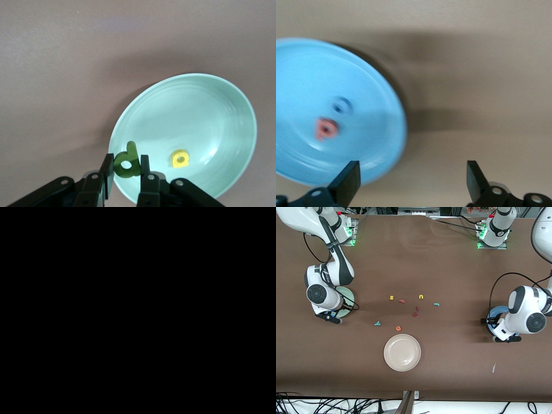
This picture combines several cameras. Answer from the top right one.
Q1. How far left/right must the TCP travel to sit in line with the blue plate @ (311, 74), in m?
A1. 0.123 left

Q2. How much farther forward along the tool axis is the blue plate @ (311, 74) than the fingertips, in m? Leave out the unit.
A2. 0.055

